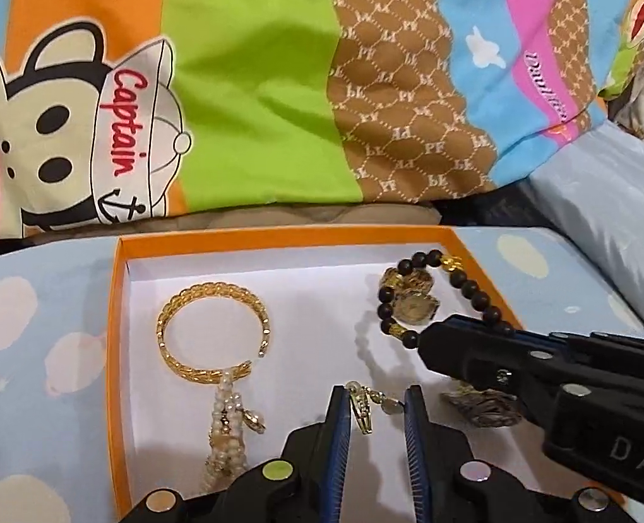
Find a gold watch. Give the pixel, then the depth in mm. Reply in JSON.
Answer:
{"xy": [417, 307], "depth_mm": 217}

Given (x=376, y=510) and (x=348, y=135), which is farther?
(x=348, y=135)

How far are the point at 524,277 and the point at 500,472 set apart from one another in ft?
0.80

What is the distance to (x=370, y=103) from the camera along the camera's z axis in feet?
1.09

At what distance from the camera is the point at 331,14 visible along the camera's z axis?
28.7 centimetres

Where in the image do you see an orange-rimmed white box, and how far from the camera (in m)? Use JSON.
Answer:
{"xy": [119, 340], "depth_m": 0.154}

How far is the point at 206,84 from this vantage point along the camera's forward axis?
0.28m

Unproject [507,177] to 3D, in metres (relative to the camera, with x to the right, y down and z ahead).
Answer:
(0.184, -0.088, 0.353)

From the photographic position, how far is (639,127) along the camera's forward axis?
2.571ft

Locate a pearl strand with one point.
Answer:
[231,429]

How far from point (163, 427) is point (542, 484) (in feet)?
0.61

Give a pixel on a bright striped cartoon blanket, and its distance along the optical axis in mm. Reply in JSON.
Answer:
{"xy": [250, 76], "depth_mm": 291}

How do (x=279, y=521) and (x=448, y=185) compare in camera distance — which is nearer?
(x=279, y=521)

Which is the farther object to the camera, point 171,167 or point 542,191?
point 542,191

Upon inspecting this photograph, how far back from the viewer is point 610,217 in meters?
0.32

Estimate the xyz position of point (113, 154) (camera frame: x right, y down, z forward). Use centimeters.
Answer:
(-16.0, -8.3, 25.7)

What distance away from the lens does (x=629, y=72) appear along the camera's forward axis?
24.79 inches

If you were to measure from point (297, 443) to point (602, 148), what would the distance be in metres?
0.66

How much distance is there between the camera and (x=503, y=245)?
0.984ft

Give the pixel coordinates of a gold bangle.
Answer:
[215, 337]

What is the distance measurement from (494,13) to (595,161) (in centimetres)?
24.2

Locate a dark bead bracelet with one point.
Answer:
(477, 290)

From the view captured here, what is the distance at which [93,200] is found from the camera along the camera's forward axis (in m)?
0.24
